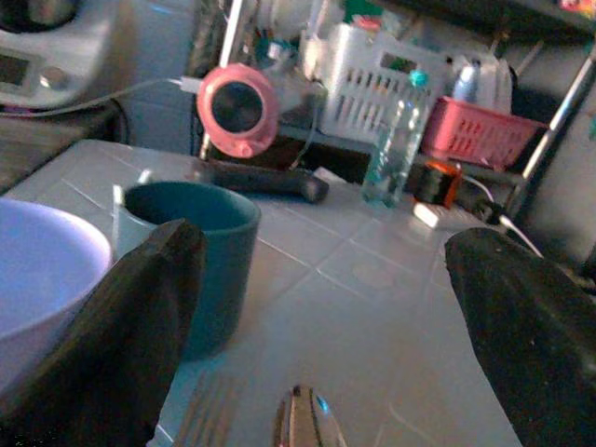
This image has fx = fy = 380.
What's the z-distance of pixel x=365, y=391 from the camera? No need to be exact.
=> Around 10 in.
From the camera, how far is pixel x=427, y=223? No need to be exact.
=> 24 in or so.
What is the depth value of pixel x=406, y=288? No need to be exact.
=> 16 in from the camera.
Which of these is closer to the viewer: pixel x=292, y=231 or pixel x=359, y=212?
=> Pixel x=292, y=231, by the look of it.
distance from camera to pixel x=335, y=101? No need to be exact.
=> It's roughly 29 in from the lens.
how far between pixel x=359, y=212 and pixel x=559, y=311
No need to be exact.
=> They're about 21 in apart.
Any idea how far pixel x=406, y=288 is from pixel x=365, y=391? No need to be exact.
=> I get 7 in.
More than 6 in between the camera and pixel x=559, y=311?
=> no
